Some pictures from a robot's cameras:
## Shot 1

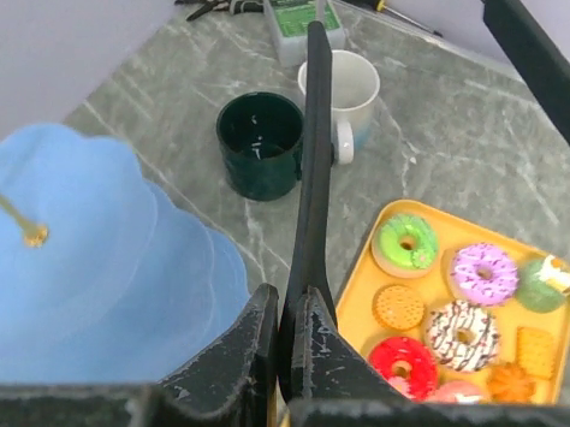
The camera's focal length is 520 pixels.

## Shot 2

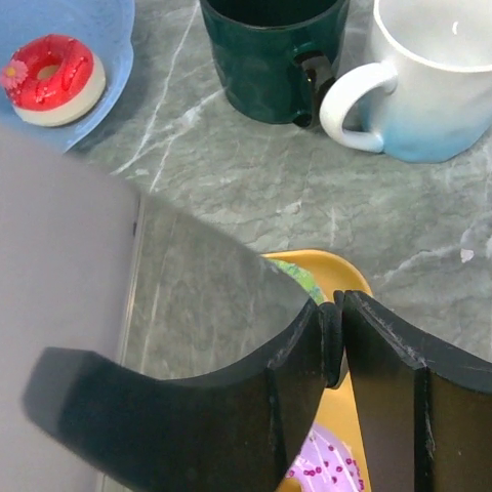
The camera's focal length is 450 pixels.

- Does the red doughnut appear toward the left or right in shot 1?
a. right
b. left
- a.
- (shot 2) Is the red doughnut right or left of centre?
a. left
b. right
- a.
